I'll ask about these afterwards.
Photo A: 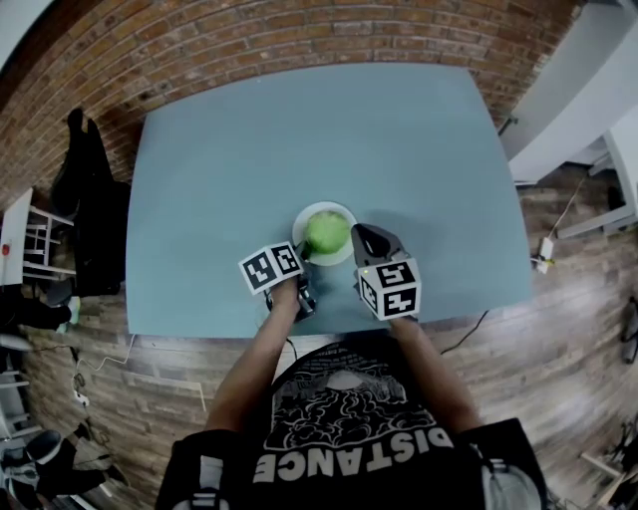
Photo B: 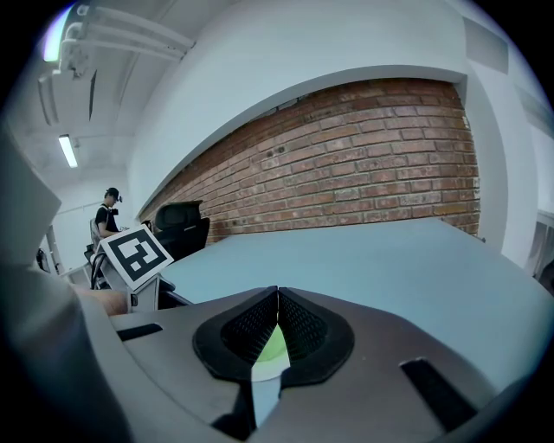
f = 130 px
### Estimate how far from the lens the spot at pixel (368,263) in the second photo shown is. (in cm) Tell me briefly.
About 27.5 centimetres.

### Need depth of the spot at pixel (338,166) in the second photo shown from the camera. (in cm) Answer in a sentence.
The depth is 53.5 centimetres.

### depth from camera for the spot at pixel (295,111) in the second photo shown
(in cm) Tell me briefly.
Somewhere near 54.2 centimetres.

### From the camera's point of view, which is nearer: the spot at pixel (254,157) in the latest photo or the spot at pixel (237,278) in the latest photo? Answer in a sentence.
I'd say the spot at pixel (237,278) in the latest photo.

